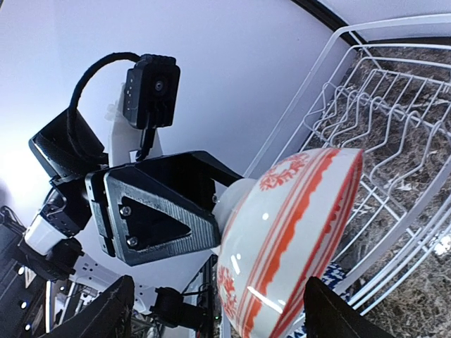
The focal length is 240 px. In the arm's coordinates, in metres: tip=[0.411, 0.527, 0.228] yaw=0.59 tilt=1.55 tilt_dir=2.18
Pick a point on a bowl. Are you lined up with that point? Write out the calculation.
Bowl: pixel (284, 218)
Going straight down, the gripper lands at: (411, 327)
Error right in the image: about 0.046 m (measured parallel to the ground, though from here the point appears left of the landing spot)
Error up in the image: about -0.001 m
Image right, in the arm's axes = (cos(yaw), sin(yaw)) = (cos(0.59), sin(0.59)) = (0.831, 0.556)
Image up, in the arm's axes = (-sin(yaw), cos(yaw)) = (-0.556, 0.831)
Move = error right * image right + error up * image up = 0.046 * (0.831, 0.556) + (-0.001) * (-0.556, 0.831) = (0.039, 0.025) m
Target = tip + move = (0.411, 0.527) + (0.039, 0.025) = (0.450, 0.552) m
Length of the move = sqrt(0.039^2 + 0.025^2) = 0.046 m
Lined up (within 0.02 m)? 0.046 >= 0.02, so no
